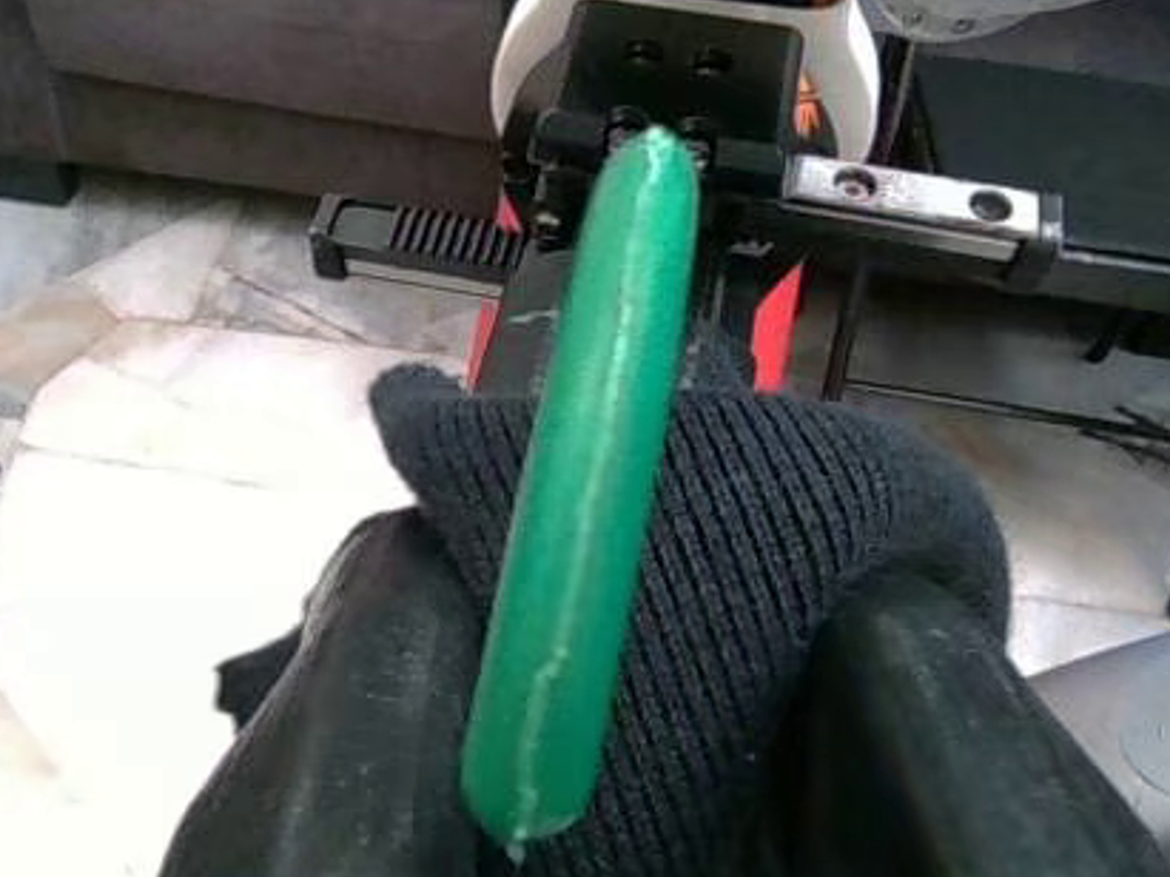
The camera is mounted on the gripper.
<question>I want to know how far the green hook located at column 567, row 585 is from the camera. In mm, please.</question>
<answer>In camera coordinates, the green hook located at column 567, row 585 has a depth of 65 mm.</answer>
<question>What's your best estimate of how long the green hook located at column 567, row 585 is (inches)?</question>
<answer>The overall length of the green hook located at column 567, row 585 works out to 1.8 in.</answer>
